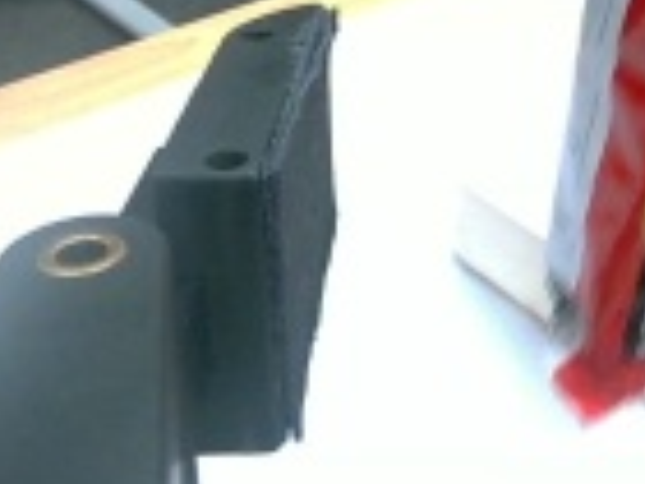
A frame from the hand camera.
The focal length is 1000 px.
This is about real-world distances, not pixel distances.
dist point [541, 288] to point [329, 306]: 3.4 inches
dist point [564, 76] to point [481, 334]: 8.6 inches
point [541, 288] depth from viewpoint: 15.2 inches
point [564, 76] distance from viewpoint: 22.0 inches
